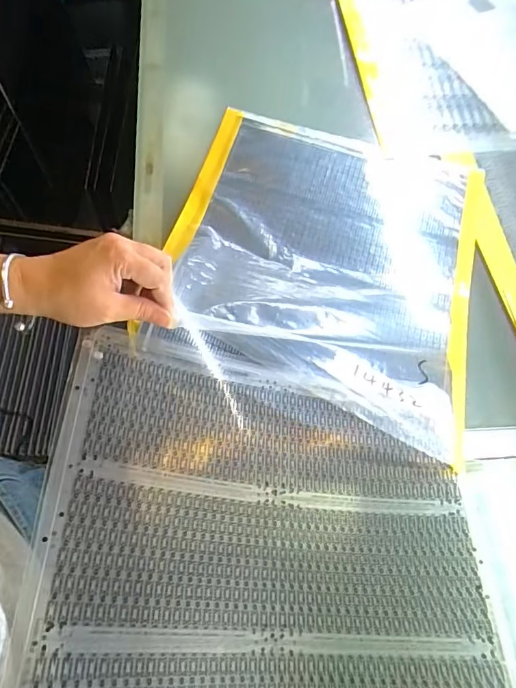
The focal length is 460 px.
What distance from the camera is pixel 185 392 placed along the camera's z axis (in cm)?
39.9

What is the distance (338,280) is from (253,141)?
25.5cm

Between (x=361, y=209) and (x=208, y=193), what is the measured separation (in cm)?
20.8

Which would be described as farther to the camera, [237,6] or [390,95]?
[237,6]

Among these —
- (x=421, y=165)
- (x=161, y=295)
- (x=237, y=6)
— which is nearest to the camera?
(x=161, y=295)

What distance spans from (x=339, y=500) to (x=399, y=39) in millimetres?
743

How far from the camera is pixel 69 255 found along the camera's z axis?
36.6 centimetres

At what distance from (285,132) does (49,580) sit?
24.66 inches

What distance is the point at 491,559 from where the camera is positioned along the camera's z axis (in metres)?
0.481

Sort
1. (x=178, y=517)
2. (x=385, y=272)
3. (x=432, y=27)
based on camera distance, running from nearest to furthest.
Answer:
(x=178, y=517), (x=385, y=272), (x=432, y=27)

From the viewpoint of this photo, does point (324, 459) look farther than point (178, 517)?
Yes

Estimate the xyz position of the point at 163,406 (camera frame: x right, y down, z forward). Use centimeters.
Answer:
(-7.8, 5.2, 38.2)

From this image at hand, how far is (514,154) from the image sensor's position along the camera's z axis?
0.689 m

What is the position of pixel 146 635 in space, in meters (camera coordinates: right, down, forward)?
(-0.073, 0.189, 0.301)

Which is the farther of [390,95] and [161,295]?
[390,95]

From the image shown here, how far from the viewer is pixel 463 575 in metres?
0.376

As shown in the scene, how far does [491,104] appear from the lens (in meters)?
0.722

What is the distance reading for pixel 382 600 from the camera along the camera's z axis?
368mm

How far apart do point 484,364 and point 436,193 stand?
0.255 m

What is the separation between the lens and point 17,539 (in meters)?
0.349

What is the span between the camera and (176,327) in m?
0.417

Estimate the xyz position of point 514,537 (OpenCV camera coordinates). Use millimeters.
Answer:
(272, 204, 491)

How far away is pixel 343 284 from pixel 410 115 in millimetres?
331
